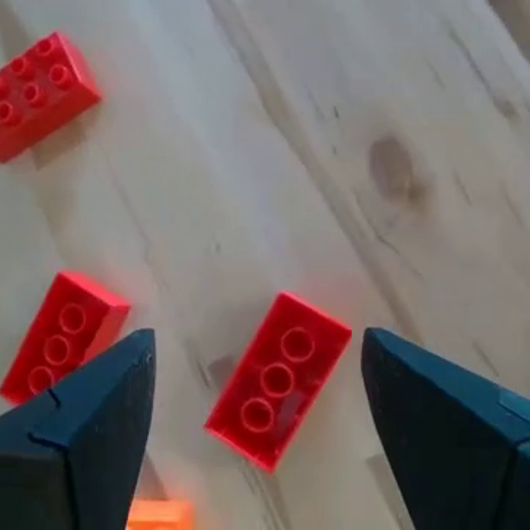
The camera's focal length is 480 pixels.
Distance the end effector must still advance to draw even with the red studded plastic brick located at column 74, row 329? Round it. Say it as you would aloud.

four inches

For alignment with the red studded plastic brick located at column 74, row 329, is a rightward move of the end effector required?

no

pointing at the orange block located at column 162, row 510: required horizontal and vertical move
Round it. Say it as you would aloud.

left: one inch and down: five inches

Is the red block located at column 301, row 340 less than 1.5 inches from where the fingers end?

no

